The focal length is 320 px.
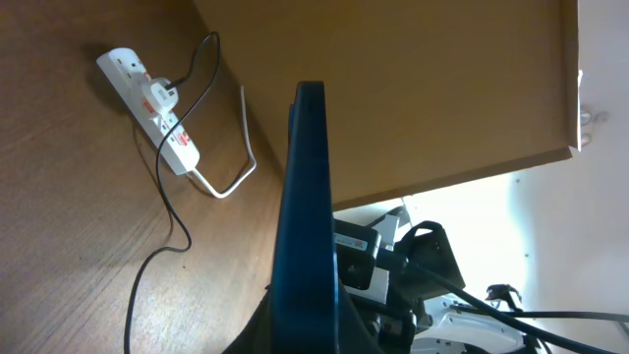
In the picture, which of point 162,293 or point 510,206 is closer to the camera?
point 162,293

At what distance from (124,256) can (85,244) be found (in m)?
0.052

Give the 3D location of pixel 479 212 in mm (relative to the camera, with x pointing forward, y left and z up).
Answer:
(2794, -1441, -313)

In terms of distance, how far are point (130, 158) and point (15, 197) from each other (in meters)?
0.154

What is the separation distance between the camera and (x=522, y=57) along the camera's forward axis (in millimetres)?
744

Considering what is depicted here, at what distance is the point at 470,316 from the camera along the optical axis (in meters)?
0.381

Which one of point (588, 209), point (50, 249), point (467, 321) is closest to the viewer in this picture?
point (50, 249)

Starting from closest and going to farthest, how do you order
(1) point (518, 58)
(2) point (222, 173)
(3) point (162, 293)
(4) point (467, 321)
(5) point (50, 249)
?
(5) point (50, 249), (4) point (467, 321), (3) point (162, 293), (2) point (222, 173), (1) point (518, 58)

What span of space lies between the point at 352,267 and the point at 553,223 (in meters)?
3.170

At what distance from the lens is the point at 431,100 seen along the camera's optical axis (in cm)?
82.0

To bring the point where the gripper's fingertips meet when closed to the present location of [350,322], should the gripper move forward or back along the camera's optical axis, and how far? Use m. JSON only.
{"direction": "back", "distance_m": 0.029}

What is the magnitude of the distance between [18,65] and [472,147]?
0.924 metres

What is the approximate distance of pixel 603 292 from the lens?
8.978 ft

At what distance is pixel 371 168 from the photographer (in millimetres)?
946

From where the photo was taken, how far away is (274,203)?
0.867 meters

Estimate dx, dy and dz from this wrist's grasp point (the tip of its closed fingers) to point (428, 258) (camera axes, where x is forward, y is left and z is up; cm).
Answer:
(19.9, -10.6, -4.1)

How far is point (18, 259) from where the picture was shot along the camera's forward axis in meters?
0.297

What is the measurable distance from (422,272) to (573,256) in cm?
327.4

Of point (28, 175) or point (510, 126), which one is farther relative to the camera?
point (510, 126)

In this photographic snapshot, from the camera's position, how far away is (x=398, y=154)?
91.1 cm

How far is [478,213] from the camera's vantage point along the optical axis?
2798 mm

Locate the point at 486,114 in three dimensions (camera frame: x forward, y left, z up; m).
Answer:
(0.821, -0.444, 0.162)

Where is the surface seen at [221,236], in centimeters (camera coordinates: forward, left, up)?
(60.1, 17.6, -11.1)

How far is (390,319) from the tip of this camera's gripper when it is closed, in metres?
0.169

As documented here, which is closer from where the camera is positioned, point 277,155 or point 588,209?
point 277,155

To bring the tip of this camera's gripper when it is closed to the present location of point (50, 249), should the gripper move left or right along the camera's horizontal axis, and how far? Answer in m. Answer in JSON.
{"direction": "left", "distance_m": 0.271}

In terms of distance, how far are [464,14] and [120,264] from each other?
0.817 meters
